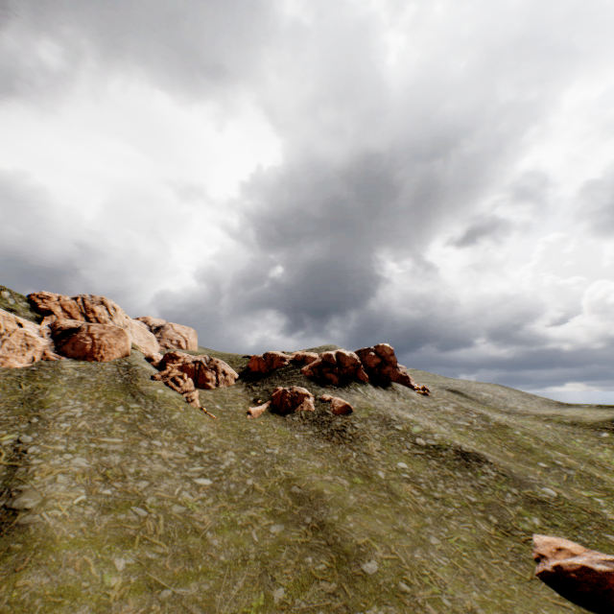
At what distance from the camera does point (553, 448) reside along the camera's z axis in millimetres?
41656

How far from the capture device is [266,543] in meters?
21.9

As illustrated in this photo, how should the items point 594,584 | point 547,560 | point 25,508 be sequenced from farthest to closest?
point 547,560 → point 594,584 → point 25,508

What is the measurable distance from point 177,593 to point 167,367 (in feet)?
117

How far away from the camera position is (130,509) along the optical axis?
72.4 ft

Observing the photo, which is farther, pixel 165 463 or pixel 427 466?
pixel 427 466

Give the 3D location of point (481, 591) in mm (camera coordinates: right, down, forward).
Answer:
(11317, 18488, 19953)

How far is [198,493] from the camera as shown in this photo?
1014 inches

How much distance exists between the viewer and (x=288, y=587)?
18.8 m

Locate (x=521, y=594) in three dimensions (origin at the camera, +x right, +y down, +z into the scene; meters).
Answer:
(14.26, 19.11, 20.42)

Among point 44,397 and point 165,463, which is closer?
point 165,463

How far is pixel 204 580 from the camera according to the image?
18.4m

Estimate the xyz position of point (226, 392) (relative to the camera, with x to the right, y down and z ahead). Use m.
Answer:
(-12.79, 13.71, 49.03)

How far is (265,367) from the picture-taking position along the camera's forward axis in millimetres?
57094

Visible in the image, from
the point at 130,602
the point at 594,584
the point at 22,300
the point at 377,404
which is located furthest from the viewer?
the point at 22,300

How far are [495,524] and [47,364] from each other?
53.1 m

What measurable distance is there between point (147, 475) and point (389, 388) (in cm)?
4071

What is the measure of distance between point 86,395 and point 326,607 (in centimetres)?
3157

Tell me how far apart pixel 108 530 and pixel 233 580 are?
343 inches

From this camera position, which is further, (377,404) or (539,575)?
(377,404)

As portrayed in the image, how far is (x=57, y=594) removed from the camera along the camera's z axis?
15.4 m

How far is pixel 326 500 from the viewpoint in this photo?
26625 millimetres

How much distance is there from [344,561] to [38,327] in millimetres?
51092
